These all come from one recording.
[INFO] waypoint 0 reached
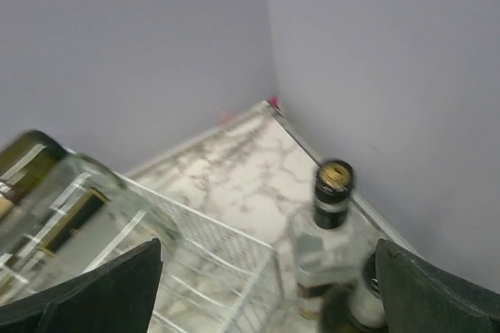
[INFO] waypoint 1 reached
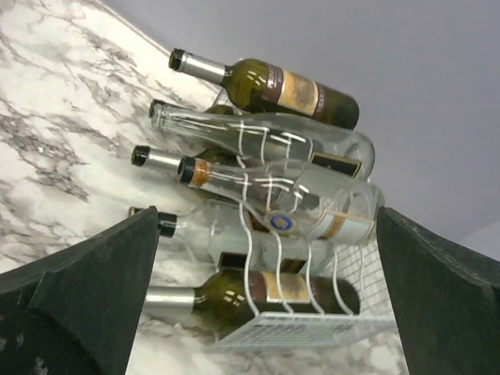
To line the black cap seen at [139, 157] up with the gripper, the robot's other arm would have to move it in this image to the right.
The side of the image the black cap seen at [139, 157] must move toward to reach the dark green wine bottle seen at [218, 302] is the right.
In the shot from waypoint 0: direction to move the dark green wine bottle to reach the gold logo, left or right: right
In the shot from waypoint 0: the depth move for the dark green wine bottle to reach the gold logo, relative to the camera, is closer
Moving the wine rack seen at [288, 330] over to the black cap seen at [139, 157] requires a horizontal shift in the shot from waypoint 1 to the left.
